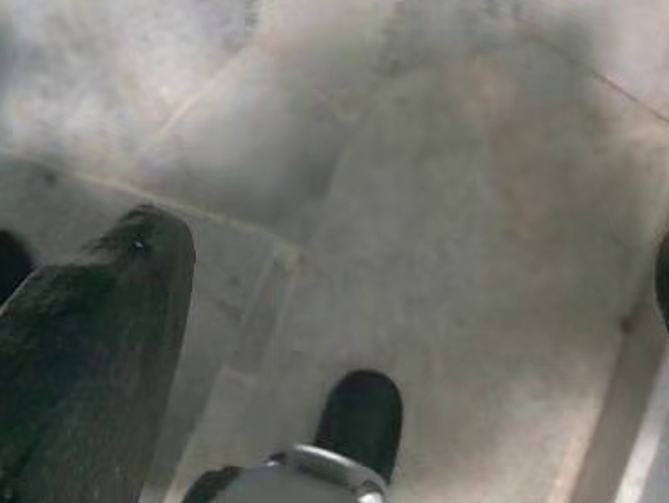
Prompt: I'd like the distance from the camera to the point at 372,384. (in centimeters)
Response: 64.6

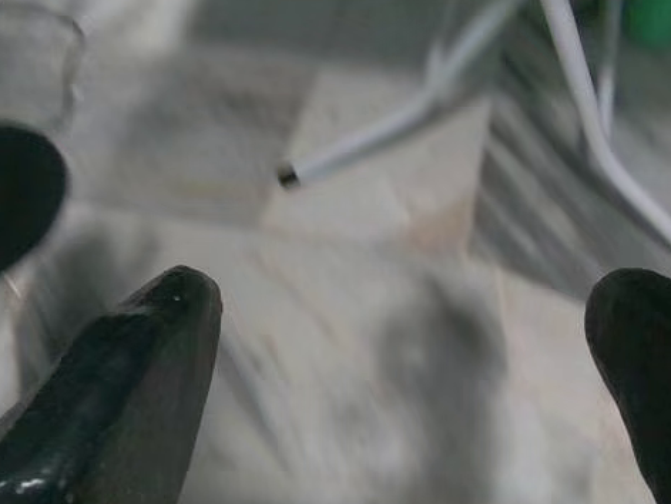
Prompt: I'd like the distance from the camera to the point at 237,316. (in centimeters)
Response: 78.1

